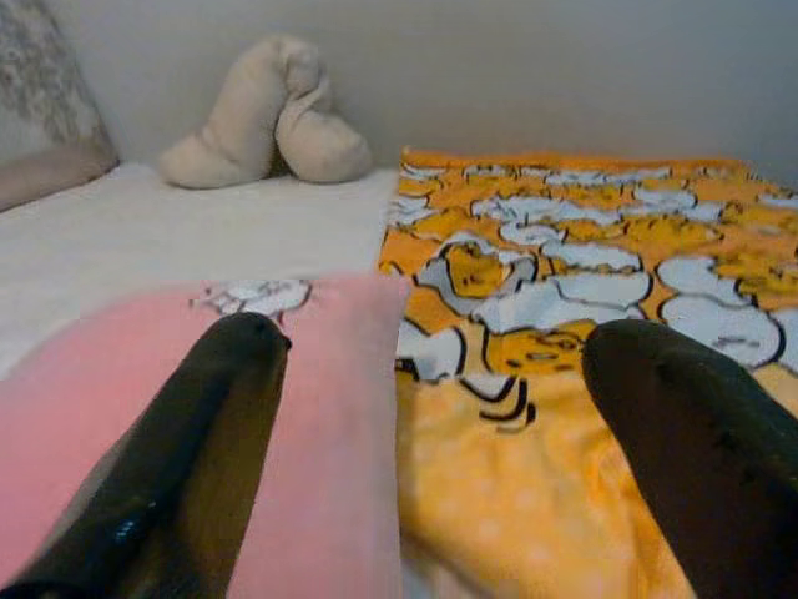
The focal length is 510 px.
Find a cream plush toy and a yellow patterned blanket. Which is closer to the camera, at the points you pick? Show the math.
Cream plush toy: pixel (276, 99), depth ≈ 109.8 cm
Yellow patterned blanket: pixel (525, 252), depth ≈ 70.3 cm
Depths: 70.3 < 109.8
Answer: yellow patterned blanket
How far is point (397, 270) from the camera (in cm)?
66.4
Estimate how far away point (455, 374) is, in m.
0.426
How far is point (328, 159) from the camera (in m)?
1.084
